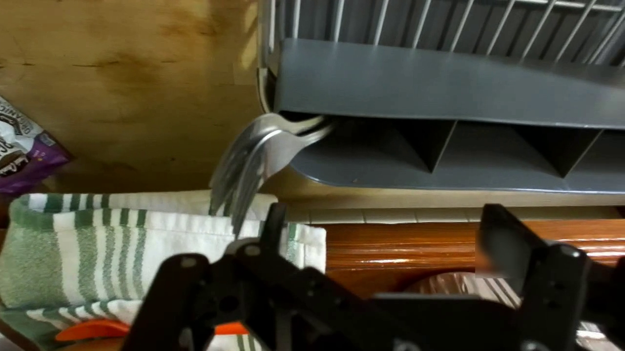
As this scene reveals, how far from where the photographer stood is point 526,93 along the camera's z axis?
227 mm

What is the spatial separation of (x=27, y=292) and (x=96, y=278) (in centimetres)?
4.9

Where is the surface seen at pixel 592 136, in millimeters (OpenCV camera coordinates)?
(172, -25, 222)

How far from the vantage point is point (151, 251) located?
268 millimetres

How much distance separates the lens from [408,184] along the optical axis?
0.735 feet

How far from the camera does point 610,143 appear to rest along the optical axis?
27.6cm

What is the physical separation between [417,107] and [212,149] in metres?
0.26

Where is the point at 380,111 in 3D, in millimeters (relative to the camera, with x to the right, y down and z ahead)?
(34, -34, 188)

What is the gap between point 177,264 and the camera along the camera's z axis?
0.342ft

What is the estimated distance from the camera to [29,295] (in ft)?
0.87

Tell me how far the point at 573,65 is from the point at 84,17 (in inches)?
15.41

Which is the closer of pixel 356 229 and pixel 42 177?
pixel 356 229

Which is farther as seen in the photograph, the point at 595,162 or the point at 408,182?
the point at 595,162

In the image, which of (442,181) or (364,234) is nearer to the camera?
(442,181)

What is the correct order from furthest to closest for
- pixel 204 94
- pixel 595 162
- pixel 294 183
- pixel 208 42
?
pixel 294 183 > pixel 204 94 > pixel 208 42 > pixel 595 162

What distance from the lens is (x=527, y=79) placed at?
0.812ft

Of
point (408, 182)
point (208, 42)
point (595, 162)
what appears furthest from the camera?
point (208, 42)

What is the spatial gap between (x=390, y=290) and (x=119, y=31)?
1.054 ft

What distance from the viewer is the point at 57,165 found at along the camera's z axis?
1.178 feet

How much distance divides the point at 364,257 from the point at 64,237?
221mm

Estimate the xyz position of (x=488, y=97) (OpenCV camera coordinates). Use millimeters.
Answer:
(104, -48, 216)

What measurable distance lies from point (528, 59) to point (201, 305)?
297 mm

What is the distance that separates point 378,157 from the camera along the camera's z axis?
0.24 meters
